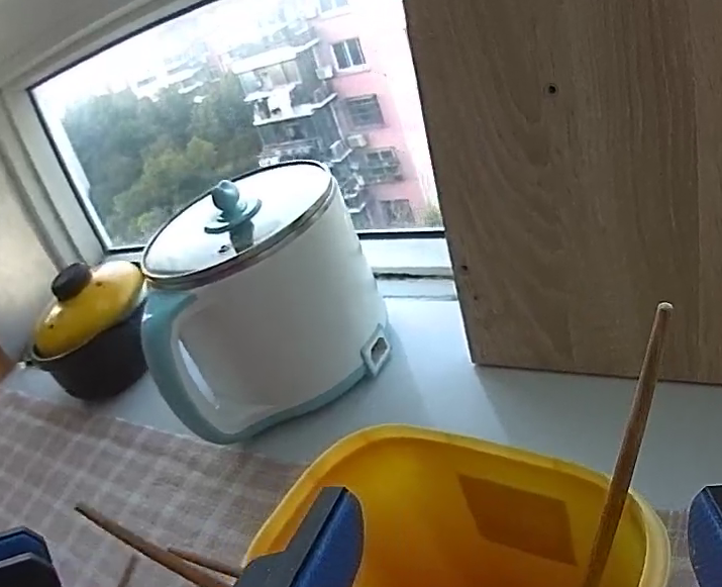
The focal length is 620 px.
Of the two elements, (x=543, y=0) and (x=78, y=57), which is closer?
(x=543, y=0)

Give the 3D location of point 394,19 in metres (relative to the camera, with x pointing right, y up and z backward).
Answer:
(0.018, 0.233, -0.497)

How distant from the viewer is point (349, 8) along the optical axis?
510 millimetres

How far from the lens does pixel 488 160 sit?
388 millimetres

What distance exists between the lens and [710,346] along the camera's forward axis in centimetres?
36.1

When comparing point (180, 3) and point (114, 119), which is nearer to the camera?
point (180, 3)

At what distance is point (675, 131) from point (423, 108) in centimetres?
16.2

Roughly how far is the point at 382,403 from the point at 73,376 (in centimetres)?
35.0

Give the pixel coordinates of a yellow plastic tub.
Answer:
(640, 573)

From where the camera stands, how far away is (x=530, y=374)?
45.1 centimetres

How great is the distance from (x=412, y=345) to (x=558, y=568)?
0.960ft

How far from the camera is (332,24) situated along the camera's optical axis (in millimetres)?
528

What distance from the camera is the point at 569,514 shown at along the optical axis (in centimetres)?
22.1

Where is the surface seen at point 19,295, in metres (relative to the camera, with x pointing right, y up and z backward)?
(-0.509, 0.006, -0.816)

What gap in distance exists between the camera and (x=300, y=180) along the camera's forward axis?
0.497 metres

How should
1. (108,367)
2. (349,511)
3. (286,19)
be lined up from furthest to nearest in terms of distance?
(108,367)
(286,19)
(349,511)

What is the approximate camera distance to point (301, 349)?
0.464 meters

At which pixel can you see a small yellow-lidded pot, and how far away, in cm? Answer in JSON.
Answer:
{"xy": [95, 330], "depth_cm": 59.2}

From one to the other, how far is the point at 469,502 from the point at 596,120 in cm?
22.7
